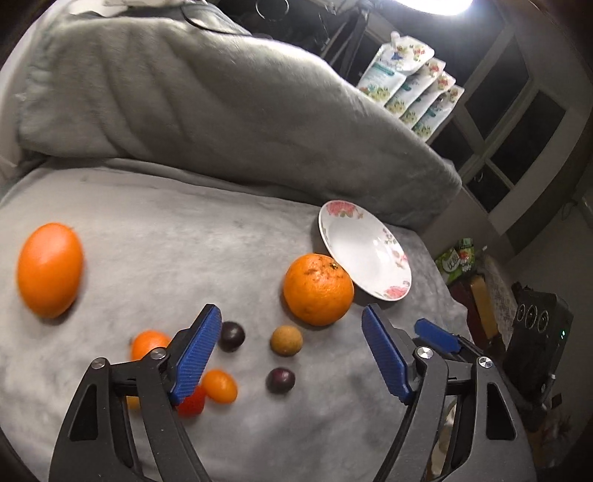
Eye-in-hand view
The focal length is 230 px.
With a depth crop keeping only points farther than some threshold, which of the big orange at pixel (318, 289) or the red fruit at pixel (192, 404) could be kept while the other is removed? The big orange
If a short strip of tape had to go all the way around its width, which is it more likely to reach around, the tan longan or the big orange at pixel (318, 289)? The tan longan
Switching sharp focus from the red fruit at pixel (192, 404) to the tan longan, should the focus distance move nearer or farther? Farther
To stop the red fruit at pixel (192, 404) from being pushed sideways into the tan longan, which side of the red fruit at pixel (192, 404) should a stopper go on, left or right, as the camera sees it? Right
If a label said the tan longan is longer than the big orange at pixel (318, 289), would the label be inaccurate? Yes
